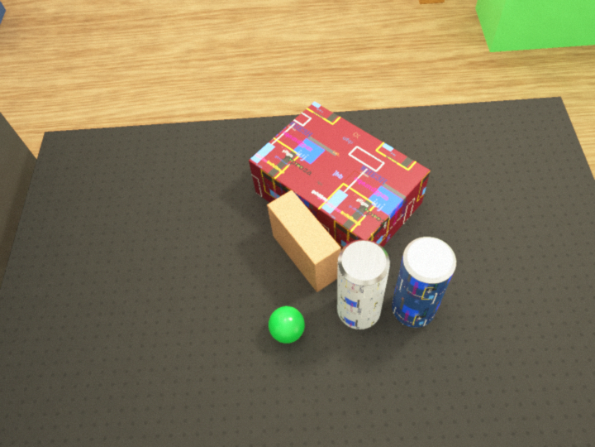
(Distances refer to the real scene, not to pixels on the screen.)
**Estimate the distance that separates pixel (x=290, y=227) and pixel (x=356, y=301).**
around 12.4 cm

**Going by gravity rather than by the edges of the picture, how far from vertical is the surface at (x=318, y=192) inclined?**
around 90°

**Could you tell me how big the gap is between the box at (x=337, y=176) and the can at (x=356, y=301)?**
around 2.9 cm

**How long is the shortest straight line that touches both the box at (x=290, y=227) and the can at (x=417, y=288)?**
around 7.2 cm

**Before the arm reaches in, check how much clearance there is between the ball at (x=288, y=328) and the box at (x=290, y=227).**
around 4.0 cm

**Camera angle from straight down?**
around 32°

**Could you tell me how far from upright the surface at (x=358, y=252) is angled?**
around 90°

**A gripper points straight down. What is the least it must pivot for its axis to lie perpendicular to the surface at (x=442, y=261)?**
around 0°

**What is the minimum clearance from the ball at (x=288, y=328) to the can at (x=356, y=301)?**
around 4.3 cm

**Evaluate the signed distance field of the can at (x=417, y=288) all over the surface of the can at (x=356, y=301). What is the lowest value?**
around 1.4 cm

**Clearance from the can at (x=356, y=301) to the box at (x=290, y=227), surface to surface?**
around 2.3 cm

